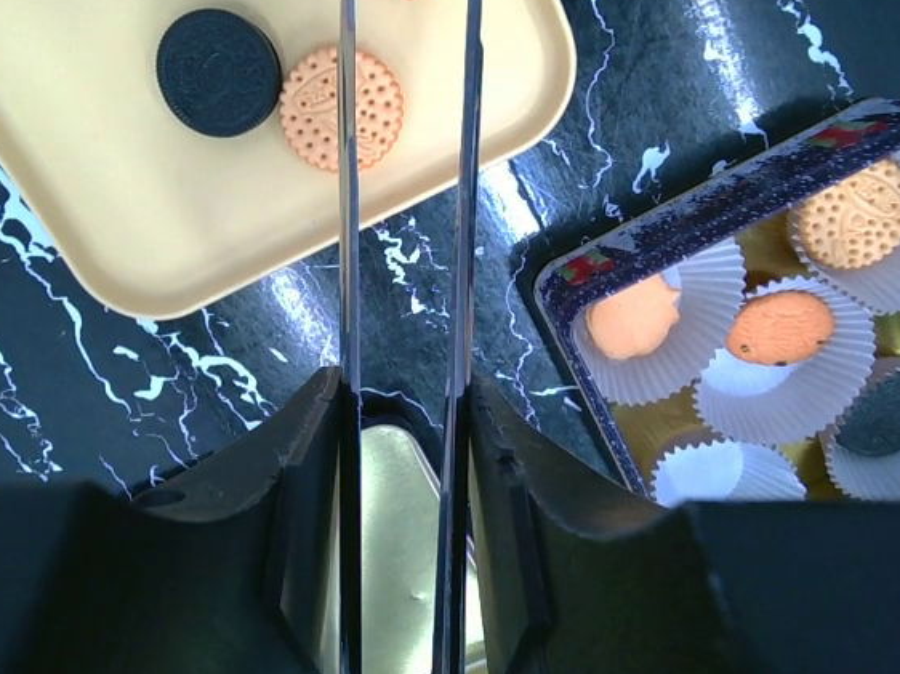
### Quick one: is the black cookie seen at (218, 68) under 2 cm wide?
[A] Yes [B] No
B

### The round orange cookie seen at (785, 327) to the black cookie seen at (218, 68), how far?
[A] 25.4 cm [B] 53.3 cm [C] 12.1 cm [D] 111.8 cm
A

